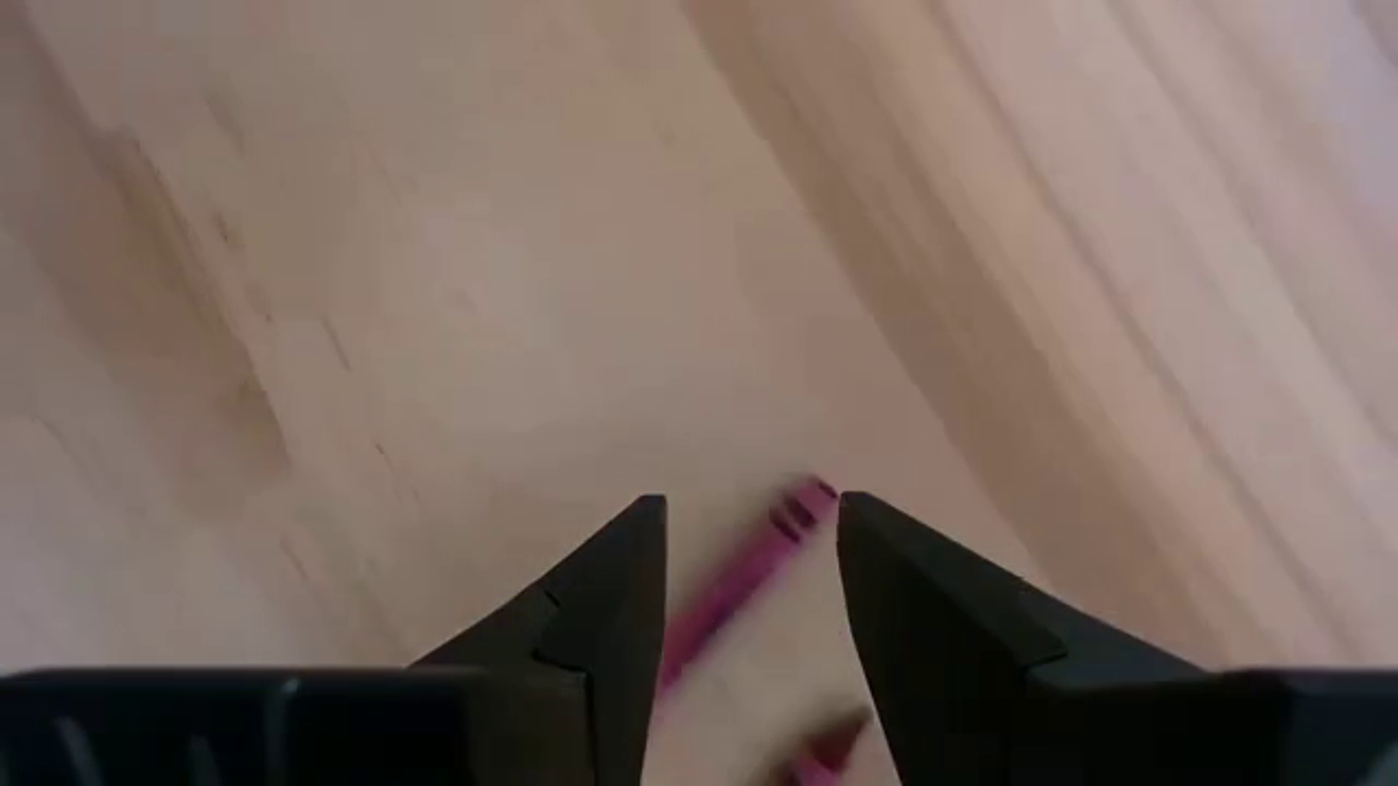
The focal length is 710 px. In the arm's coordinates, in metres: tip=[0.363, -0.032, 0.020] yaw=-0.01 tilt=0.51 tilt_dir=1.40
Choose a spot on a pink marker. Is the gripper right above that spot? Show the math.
Pink marker: at (802, 509)
Spot straight below the gripper: (736, 512)
Error right in the picture: about 0.014 m
Error up in the picture: about 0.000 m
Picture right, in the arm's axes = (cos(yaw), sin(yaw)) = (cos(-0.01), sin(-0.01)) = (1.000, -0.010)
Picture up, in the arm's axes = (-sin(yaw), cos(yaw)) = (0.010, 1.000)
Move = error right * picture right + error up * picture up = 0.014 * (1.000, -0.010) + 0.000 * (0.010, 1.000) = (0.014, 0.000) m
New position = tip + move = (0.363, -0.032) + (0.014, 0.000) = (0.377, -0.032) m
Distance to move = sqrt(0.014^2 + 0.000^2) = 0.014 m
Lined up (within 0.02 m)? 0.014 < 0.02, so yes
